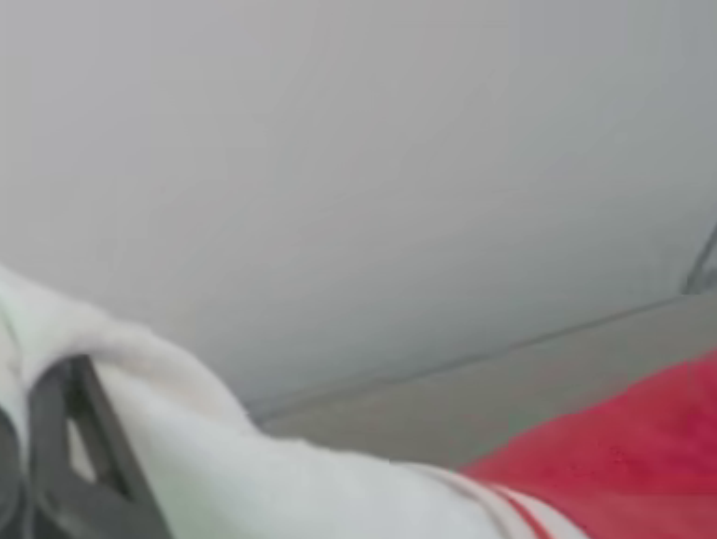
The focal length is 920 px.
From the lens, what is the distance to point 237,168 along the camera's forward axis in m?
0.559

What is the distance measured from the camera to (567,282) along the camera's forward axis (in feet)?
2.613

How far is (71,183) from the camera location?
0.505 metres

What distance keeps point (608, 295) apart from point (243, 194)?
1.214ft

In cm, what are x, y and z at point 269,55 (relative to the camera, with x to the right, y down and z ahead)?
(-4.7, -11.8, 51.3)

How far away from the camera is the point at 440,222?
0.677 meters

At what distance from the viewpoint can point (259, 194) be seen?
0.581 metres

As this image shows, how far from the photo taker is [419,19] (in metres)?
0.549

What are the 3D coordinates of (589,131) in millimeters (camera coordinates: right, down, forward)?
(144, -92, 683)

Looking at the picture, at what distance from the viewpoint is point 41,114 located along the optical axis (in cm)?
46.6

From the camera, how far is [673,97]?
69.6 centimetres

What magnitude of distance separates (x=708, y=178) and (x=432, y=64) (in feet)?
0.966

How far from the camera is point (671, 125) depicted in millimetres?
718

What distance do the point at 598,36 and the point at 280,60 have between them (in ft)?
0.689

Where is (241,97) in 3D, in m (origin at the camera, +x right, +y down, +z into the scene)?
(-0.064, -0.097, 0.523)

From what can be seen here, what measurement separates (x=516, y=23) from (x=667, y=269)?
0.333 m

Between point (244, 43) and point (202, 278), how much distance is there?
0.570ft
